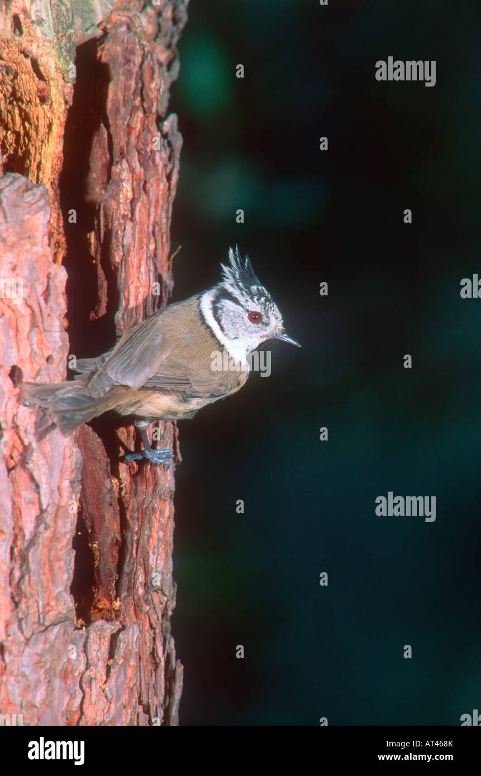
What distance separates the spot at (28, 559) from the camera?
About 19.2 centimeters
What distance separates the bird near (169, 362) from the camera?
About 24.6 centimeters
What distance separates the spot at (467, 553) from the camera?
About 31.5 centimeters
What distance separates the spot at (131, 295) from the camera?
About 25.0 centimeters
What distance separates the spot at (194, 370) from the camera?
About 25.0 centimeters
In three-dimensional space, how far apart are the spot at (467, 553) and the bird near (169, 362)?
About 17.7 centimeters
